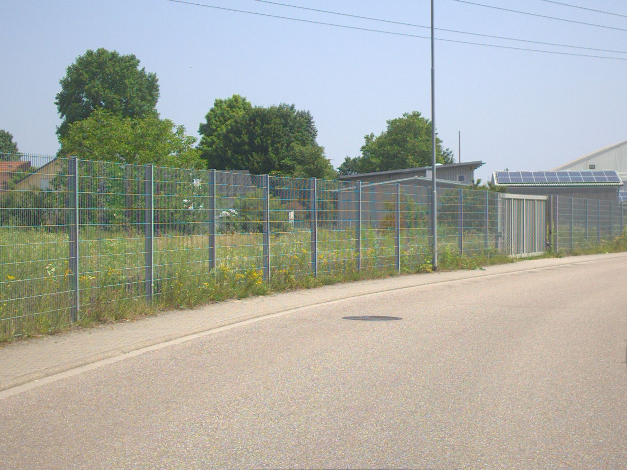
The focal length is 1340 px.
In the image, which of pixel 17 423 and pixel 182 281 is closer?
pixel 17 423

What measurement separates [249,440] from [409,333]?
799 cm

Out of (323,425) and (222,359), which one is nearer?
(323,425)

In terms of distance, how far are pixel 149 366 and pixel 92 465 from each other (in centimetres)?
498

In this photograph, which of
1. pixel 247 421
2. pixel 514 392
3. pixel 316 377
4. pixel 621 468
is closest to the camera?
pixel 621 468

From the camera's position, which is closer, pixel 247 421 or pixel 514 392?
pixel 247 421

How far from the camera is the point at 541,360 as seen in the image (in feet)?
45.4

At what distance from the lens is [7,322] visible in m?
14.7

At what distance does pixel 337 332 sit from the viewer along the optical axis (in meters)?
16.6

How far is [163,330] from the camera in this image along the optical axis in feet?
53.6

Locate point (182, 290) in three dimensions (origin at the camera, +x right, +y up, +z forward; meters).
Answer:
(-1.91, -0.80, 19.56)

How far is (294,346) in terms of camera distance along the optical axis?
49.2 ft

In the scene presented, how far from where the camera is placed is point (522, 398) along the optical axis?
1109cm

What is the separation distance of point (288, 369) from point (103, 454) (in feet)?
15.2

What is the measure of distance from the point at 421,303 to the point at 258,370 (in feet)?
30.8

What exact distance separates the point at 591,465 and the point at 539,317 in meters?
11.3

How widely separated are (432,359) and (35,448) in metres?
5.98

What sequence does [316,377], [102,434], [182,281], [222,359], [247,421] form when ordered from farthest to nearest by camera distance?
[182,281] > [222,359] > [316,377] > [247,421] > [102,434]

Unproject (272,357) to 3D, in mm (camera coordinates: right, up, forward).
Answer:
(-417, -1257, 13873)

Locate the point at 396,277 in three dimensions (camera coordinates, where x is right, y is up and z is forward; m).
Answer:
(1.80, -0.91, 28.93)

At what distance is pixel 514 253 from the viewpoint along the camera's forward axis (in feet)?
127

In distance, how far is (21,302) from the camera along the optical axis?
15.2m

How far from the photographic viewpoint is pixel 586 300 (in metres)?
23.1
